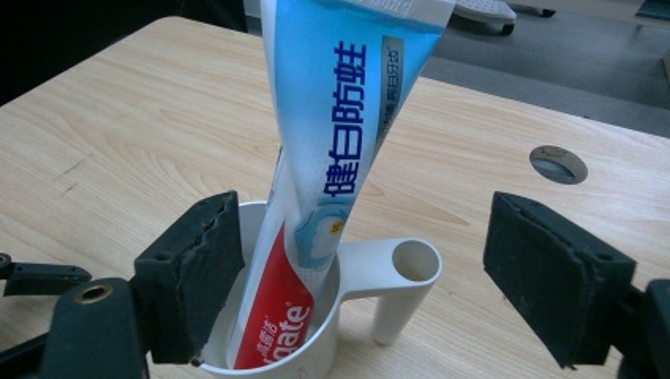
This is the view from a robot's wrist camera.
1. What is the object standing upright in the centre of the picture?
A tube of toothpaste
2. What's the z-distance of the white plastic cup at <316, 348> from the camera? (Unit: cm) No need to be exact. Write numbers in words.
thirteen centimetres
3. What distance separates point <100, 82> from the camera? (Unit: cm) No need to be exact. Write numbers in words.
thirty-nine centimetres
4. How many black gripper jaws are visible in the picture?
Two
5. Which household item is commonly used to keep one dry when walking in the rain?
An umbrella
6. Next, the distance between point <624, 302> and point <503, 343>. (Unit: cm) No need to be exact. Write numbers in words.
eighteen centimetres
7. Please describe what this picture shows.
A tube of toothpaste stands in a white cup with a handle on a light wooden table, between the black jaws of a gripper.
8. From point <593, 111>, how far is the white plastic cup at <316, 348>? (Unit: cm) No need to be exact. Write numbers in words.
one hundred sixty centimetres
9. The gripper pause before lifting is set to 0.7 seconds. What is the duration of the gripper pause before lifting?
The gripper pause before lifting is 0.7 seconds.
